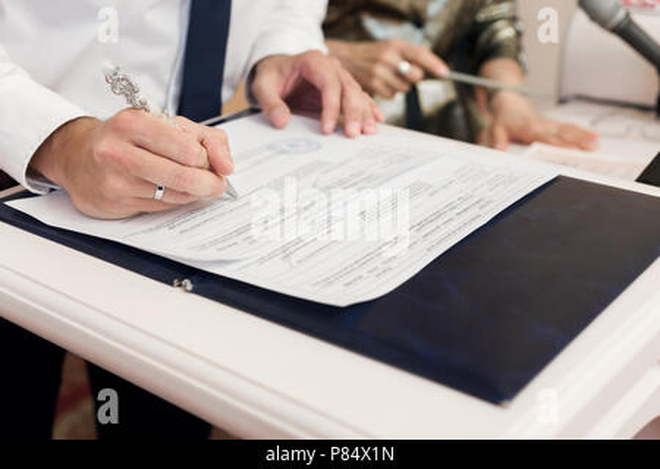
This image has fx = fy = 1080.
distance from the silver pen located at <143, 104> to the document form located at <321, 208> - 12.7 cm
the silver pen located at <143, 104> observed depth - 66.2 cm
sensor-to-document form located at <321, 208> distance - 66.1 cm
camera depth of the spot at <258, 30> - 95.3 cm
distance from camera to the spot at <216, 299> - 57.7 cm
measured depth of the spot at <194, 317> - 56.3 cm
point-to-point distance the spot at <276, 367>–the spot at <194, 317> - 6.3 cm
